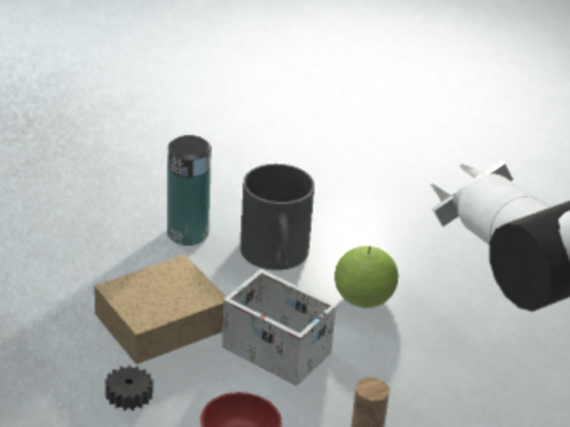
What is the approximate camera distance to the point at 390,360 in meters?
1.464

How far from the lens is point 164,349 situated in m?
1.442

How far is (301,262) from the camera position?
1.595 m

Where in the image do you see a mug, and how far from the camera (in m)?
(276, 223), 1.543 m

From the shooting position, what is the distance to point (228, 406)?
136.3 centimetres

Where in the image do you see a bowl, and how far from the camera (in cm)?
(241,422), 136.2 cm

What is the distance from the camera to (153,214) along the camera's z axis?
5.456 ft

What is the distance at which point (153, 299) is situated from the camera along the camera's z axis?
1.454 metres

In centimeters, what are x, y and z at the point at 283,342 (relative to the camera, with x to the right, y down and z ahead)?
(-0.2, 13.8, 139.9)

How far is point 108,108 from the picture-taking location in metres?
1.870

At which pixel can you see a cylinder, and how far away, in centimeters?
(370, 414), 131.8 centimeters

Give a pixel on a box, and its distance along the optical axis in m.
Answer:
[159,309], 1.441 m

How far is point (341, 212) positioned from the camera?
1.691 meters

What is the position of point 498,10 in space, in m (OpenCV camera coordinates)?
(0.350, -0.334, 2.189)
